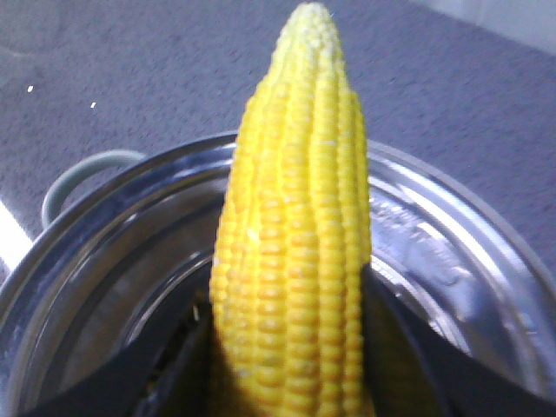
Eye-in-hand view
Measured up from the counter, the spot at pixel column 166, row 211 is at 0.110 meters.
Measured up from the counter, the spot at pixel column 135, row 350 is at 0.229 meters.
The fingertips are 0.189 meters off the counter.
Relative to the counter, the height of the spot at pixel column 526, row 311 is 0.129 meters.
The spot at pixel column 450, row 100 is 0.000 meters above the counter.
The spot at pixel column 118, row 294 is 0.099 meters above the counter.
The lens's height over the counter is 0.302 meters.
